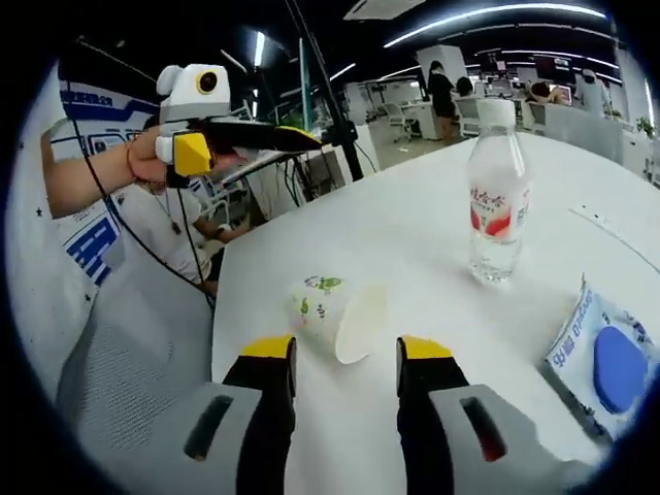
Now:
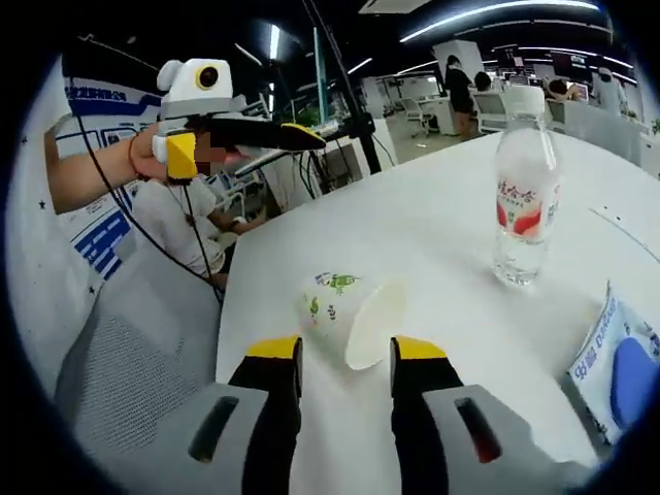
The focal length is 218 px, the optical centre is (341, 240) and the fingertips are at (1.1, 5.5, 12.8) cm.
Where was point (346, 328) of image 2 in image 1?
[335, 326]
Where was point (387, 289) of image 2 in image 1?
[369, 290]
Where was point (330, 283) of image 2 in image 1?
[318, 285]
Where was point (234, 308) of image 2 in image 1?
[226, 312]
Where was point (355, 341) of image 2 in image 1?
[343, 338]
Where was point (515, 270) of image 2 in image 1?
[490, 269]
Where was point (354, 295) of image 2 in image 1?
[340, 296]
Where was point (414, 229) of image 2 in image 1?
[394, 234]
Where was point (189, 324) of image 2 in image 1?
[180, 330]
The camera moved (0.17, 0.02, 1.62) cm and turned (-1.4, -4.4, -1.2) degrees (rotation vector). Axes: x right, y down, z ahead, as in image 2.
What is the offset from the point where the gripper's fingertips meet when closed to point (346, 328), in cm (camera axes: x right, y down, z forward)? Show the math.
Same point in image 1: (335, 326)
Lens distortion: small
Without the rotation = (335, 326) rotated by (1.4, 4.4, 1.2) degrees = (350, 320)
Disparity in y = 320 - 328 = -8 px, too small to triangulate
Estimated depth ~ 13.0 cm
Right of the camera ~ 0.3 cm
Down from the camera ~ 5.6 cm
Offset = (right, down, depth) - fingertips = (0.3, 5.6, 13.0) - (1.1, 5.5, 12.8) = (-0.8, 0.1, 0.2) cm
Would closing now pinch that exact spot? yes
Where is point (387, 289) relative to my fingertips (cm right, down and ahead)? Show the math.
Same point in image 1: (369, 290)
Lens distortion: small
Without the rotation = (369, 290) rotated by (1.4, 4.4, 1.2) degrees = (385, 286)
Disparity in y = 286 - 289 = -3 px, too small to triangulate
Estimated depth ~ 14.6 cm
Right of the camera ~ 3.2 cm
Down from the camera ~ 3.4 cm
Offset = (right, down, depth) - fingertips = (3.2, 3.4, 14.6) - (1.1, 5.5, 12.8) = (2.1, -2.1, 1.8) cm
Would closing now pinch that exact spot? no
